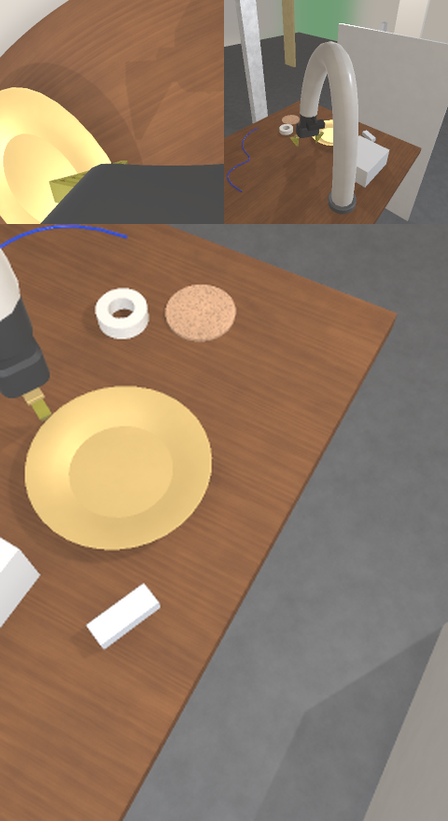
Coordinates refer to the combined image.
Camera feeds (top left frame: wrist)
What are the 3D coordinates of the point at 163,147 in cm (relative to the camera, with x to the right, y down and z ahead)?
(3.9, 2.7, 12.8)

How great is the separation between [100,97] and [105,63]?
26 mm

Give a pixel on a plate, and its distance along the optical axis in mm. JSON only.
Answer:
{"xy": [29, 154], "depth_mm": 160}

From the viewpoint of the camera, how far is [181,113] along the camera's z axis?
121 millimetres

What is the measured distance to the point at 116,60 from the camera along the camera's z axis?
0.425 ft

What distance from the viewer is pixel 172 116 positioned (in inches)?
4.85

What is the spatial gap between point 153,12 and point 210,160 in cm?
12.7

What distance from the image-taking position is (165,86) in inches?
4.80

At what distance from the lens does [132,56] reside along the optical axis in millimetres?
126

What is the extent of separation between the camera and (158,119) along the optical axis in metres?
0.126

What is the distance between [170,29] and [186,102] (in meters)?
0.058

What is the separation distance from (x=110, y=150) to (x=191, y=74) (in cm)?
8.6

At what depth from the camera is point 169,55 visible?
0.389 ft

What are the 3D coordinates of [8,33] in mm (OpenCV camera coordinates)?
(-103, -68, 136)

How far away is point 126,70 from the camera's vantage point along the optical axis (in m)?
0.128
